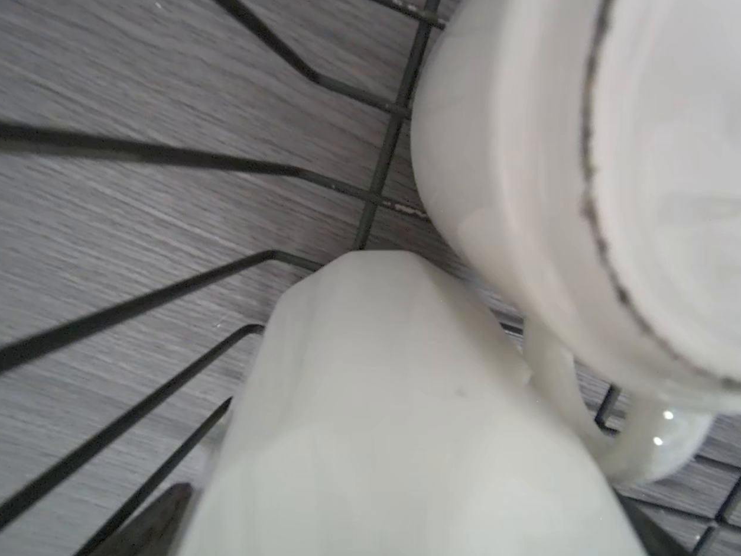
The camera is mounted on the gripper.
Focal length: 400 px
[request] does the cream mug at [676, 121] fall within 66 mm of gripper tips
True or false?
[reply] false
